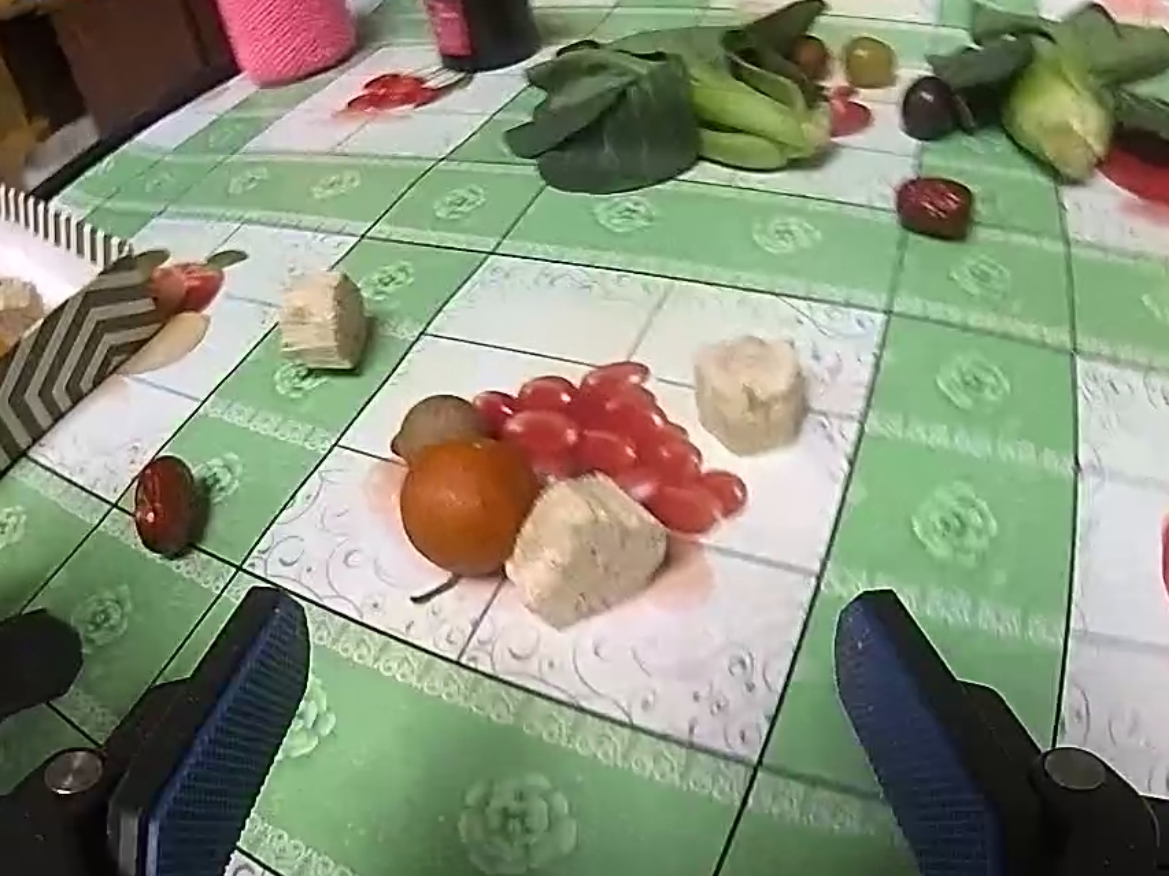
[request] To drag the pale chunk at x=321, y=313 toward the centre of the photo, which way should it be pulled, right or left?
[reply] right
[request] Suppose the pale chunk at x=321, y=313 stays put and the beige sugarcane chunk at x=587, y=547 gets nudged away from it. Seen from the camera, does the beige sugarcane chunk at x=587, y=547 slide left or right?
[reply] right
[request] A curtain is raised over the photo from its bottom edge. Which of the beige sugarcane chunk at x=587, y=547 or the pale chunk at x=321, y=313 gets covered first?
[reply] the beige sugarcane chunk
